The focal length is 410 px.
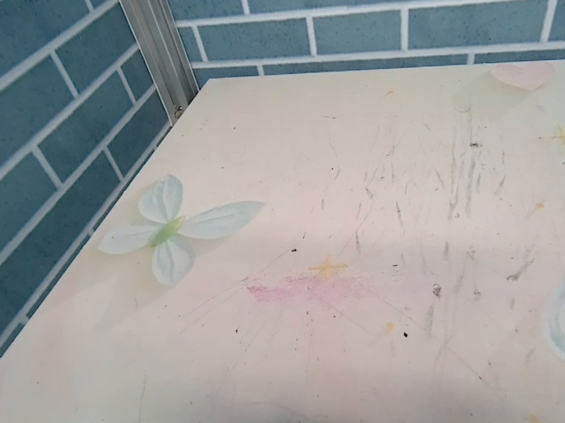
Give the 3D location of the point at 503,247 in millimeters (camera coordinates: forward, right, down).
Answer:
(232, 131, 21)

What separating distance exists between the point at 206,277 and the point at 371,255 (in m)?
0.106

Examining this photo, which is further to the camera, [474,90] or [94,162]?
[94,162]

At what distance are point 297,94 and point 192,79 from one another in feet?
0.488

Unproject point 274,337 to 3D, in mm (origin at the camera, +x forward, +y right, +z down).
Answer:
(223, -4, 66)

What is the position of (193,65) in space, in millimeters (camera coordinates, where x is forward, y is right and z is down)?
(506, -98, -151)

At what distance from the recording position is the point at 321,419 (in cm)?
18.4

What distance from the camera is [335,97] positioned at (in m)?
0.400

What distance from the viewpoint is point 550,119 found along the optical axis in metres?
0.308

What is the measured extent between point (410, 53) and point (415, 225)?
22.7 cm

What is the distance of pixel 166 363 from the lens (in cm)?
22.8

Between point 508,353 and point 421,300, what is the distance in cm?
5.0

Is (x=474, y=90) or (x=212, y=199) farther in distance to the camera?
(x=474, y=90)

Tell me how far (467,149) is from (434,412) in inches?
7.68

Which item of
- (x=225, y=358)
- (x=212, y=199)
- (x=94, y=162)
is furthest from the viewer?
(x=94, y=162)

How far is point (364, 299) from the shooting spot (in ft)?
0.746

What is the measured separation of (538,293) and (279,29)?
35.2 centimetres

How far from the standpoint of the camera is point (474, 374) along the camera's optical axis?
181 millimetres

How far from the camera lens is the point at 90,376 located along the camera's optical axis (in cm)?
23.4

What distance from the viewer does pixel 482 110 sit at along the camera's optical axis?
1.098 feet

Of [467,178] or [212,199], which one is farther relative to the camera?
[212,199]

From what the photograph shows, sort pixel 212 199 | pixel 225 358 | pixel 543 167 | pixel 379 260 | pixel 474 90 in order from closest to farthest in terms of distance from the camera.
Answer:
1. pixel 225 358
2. pixel 379 260
3. pixel 543 167
4. pixel 212 199
5. pixel 474 90

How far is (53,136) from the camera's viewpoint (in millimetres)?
370
